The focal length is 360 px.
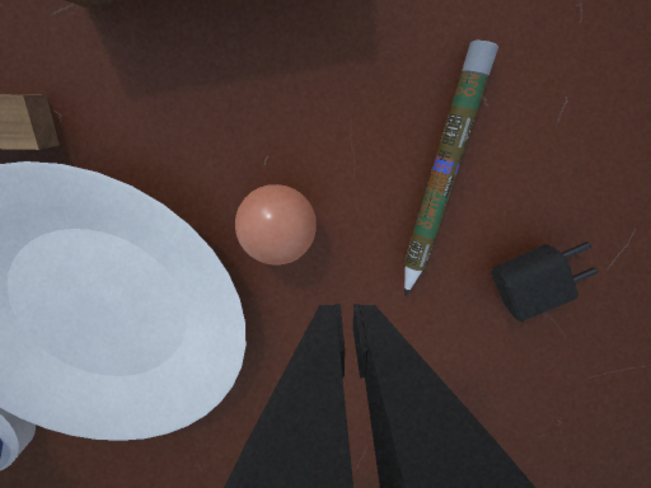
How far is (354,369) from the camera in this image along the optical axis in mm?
259

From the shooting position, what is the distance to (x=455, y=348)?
252 millimetres

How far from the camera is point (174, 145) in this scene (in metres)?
0.196

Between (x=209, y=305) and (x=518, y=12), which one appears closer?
(x=518, y=12)

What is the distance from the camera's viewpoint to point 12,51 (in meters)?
0.178

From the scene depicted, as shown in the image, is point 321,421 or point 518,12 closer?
point 321,421

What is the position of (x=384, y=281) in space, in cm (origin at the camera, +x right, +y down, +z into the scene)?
(3.8, 2.4, 23.1)

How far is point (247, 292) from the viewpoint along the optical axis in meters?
0.233

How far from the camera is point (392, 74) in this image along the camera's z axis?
0.600 ft

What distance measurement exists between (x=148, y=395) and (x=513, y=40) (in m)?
0.311

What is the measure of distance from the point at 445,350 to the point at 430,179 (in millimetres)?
126

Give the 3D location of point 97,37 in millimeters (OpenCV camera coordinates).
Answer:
(-112, -101, 176)

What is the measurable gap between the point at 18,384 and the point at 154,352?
0.304ft

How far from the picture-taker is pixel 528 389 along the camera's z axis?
0.879 ft

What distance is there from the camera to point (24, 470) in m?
0.299

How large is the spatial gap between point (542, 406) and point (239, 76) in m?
0.310

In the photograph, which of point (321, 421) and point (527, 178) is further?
point (527, 178)
